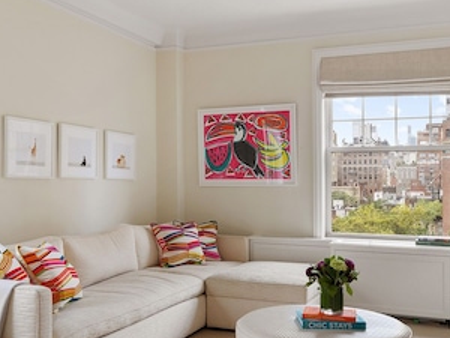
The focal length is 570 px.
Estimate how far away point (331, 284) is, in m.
2.973
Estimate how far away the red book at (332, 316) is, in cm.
290.6
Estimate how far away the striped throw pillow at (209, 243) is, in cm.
531.6
